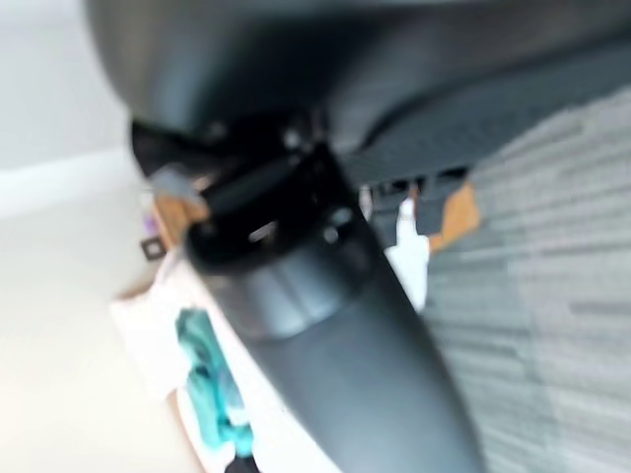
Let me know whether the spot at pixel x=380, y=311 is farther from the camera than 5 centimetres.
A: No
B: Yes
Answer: B
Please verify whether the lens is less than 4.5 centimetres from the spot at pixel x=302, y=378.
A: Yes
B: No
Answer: B
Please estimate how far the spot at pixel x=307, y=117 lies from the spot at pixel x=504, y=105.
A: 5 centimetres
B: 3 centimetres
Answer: A
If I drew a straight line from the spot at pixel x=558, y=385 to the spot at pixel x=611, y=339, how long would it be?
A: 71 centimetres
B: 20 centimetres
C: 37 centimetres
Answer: B
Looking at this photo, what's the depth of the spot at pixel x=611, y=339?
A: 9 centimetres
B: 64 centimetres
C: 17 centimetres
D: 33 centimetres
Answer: B
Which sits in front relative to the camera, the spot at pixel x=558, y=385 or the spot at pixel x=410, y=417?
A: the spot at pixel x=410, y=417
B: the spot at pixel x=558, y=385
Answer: A
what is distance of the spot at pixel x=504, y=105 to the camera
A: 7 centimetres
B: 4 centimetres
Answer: A
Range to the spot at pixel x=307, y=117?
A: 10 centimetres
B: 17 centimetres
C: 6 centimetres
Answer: C
